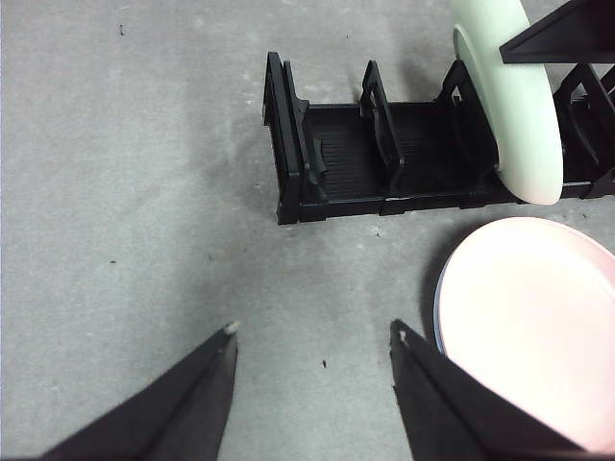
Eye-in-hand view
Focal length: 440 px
Does a move to the right take the gripper away from the rack seen at (346,144)? (yes/no) no
With respect to the picture, does the pink plate seen at (528,306) head down or up to reach the rack seen at (346,144)? up
Moving the pink plate seen at (528,306) toward the green plate seen at (519,125): up or down, as seen in the picture? up
Left or right: which way does the rack seen at (346,144) travel to reach the green plate seen at (519,125) in this shot? right
